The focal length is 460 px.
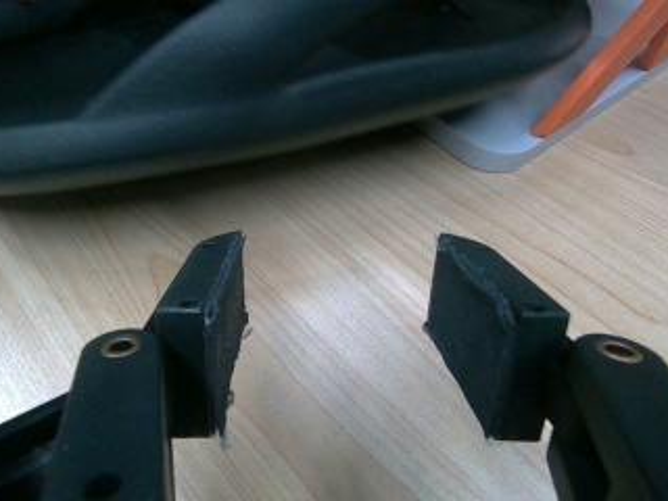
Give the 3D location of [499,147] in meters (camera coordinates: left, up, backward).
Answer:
(-0.078, 0.049, -0.221)

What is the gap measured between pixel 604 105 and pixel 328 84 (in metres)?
0.189

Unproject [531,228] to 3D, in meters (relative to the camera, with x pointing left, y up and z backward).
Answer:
(-0.086, 0.010, -0.207)

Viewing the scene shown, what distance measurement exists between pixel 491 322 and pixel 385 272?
0.101 metres

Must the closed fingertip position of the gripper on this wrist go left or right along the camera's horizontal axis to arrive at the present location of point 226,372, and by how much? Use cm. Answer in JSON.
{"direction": "left", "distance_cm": 1.9}

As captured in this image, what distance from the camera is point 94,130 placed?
0.137m

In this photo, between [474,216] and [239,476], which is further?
[474,216]

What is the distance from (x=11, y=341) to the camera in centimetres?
14.4

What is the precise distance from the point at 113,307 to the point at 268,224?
0.224 feet

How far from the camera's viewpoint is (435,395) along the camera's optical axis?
155 mm

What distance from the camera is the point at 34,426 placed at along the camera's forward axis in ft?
0.194

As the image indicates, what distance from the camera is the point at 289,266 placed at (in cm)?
17.7

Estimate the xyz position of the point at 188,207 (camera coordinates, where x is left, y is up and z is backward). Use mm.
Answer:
(62, 18, -188)

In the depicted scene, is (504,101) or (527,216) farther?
(504,101)

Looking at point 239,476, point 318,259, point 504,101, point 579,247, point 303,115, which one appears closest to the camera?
point 239,476

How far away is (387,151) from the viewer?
0.225 metres

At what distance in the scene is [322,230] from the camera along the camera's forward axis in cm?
19.0

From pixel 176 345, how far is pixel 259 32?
0.106 meters

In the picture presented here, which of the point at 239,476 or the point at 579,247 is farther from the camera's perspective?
the point at 579,247

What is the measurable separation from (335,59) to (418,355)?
10.8 cm

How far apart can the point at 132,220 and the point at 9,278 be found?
0.049 m

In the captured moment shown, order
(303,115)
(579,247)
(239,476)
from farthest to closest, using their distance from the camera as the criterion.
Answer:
(579,247)
(303,115)
(239,476)

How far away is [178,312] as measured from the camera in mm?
70

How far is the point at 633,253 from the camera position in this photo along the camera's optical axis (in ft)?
0.676

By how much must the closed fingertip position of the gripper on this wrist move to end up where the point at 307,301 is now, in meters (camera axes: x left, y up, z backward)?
(0.009, -0.013, -0.056)

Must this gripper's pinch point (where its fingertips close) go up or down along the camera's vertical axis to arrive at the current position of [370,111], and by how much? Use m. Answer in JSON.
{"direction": "up", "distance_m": 0.056}

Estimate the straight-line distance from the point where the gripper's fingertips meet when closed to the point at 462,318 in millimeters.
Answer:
34
